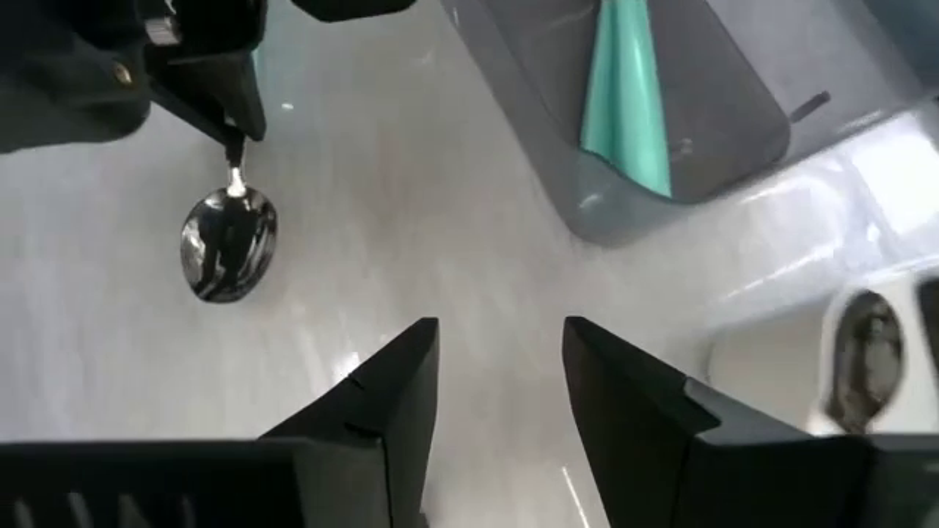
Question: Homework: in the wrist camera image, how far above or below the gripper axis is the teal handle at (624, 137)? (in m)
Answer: 0.034 up

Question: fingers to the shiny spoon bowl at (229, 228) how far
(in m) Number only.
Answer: 0.156

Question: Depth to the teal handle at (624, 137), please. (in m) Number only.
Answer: 0.210

